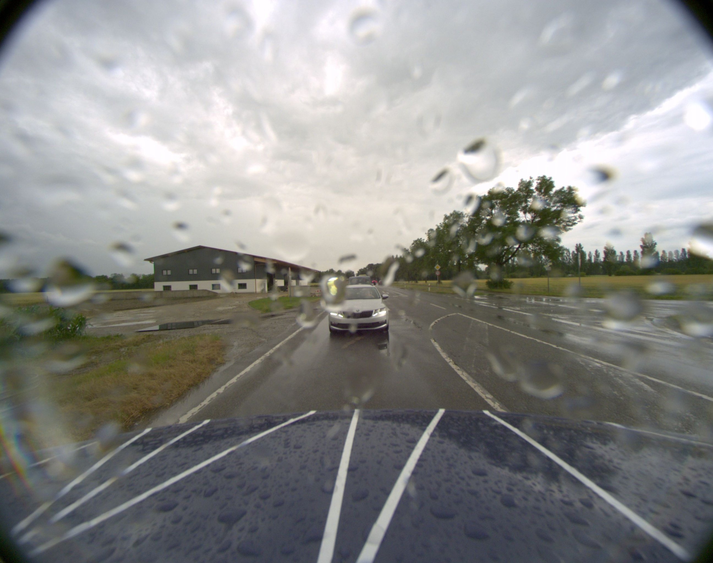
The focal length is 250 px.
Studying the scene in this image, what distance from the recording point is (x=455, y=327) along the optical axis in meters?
8.44

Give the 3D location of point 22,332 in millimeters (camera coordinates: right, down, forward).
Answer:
(-10365, 1498, 7745)

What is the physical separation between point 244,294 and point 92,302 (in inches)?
805

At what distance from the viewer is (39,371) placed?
6532 millimetres

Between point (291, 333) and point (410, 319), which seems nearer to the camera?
point (291, 333)

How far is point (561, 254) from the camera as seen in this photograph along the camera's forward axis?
2501 cm

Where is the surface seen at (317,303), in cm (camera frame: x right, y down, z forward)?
(-339, 161, 2111)

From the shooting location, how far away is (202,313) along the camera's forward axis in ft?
64.7

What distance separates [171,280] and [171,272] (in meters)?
1.88

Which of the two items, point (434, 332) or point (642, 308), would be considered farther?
point (642, 308)

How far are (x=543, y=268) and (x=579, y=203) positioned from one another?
9513 mm

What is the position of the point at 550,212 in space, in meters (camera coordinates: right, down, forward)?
(19.72, -7.38, 25.59)

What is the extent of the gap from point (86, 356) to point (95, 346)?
1.77m

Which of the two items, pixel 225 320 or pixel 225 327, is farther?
pixel 225 320

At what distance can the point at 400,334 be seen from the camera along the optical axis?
752 cm

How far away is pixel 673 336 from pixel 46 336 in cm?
2067

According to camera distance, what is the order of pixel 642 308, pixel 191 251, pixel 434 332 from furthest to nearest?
pixel 191 251, pixel 642 308, pixel 434 332

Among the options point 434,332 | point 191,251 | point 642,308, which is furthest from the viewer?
point 191,251

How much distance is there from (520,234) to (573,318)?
20275mm

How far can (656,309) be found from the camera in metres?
12.6

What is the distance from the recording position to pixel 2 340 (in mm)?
7052

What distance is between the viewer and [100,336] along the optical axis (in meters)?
12.0

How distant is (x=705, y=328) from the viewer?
273 inches
